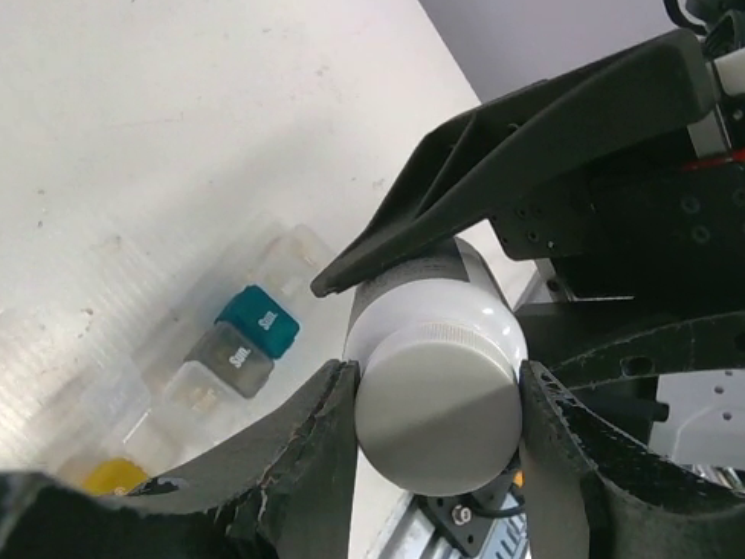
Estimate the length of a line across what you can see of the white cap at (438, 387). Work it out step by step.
Physical size ~ 4.0 cm
Endpoints: (438, 323), (438, 495)
Apparent size = 495 - 323 = 172 px
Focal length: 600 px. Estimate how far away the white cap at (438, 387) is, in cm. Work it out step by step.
Depth = focal length * physical size / apparent size = 600 * 4.0 / 172 = 14.0 cm
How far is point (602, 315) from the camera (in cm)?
20.1
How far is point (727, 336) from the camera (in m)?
0.175
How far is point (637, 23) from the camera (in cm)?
55.0
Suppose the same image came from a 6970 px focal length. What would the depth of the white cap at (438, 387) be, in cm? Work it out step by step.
Depth = focal length * physical size / apparent size = 6970 * 4.0 / 172 = 162.1 cm
